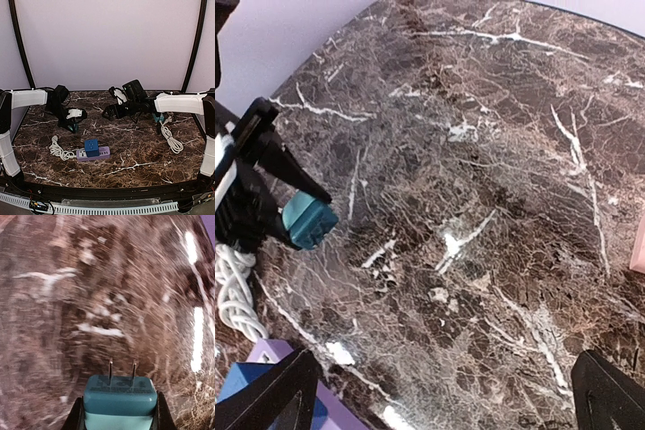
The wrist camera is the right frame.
Operator: What is the distance between the camera and pixel <522, 73> (centimetres)? No need to be exact. Use a full sentence.
Robot: The estimated depth of pixel <522, 73> from the camera is 30 cm.
Operator: How far off is pixel <440, 398> from whoever took this picture (centimetres)? No need to be exact. Use a full sentence.
Robot: The z-distance from the camera to pixel <440, 398> is 21 cm.
Operator: Which is closest to the camera between pixel <414, 125> and pixel <490, 181>? Use a full sentence.
Robot: Of pixel <414, 125> and pixel <490, 181>, the lower depth value goes to pixel <490, 181>.
Operator: Farther one, pixel <579, 118> or pixel <470, 45>? Use a full sentence.
Robot: Comparing pixel <579, 118> with pixel <470, 45>, the object at greater depth is pixel <470, 45>.
Operator: Depth estimate for pixel <394, 288>, please. Answer in centimetres. No need to be exact. Use a full sentence.
Robot: The photo places pixel <394, 288> at a depth of 26 cm.
Operator: Straight-line distance, pixel <414, 125> to pixel <394, 288> (centimetres)? No need to be exact. Use a full sentence.
Robot: The distance from pixel <414, 125> to pixel <394, 288> is 17 cm.
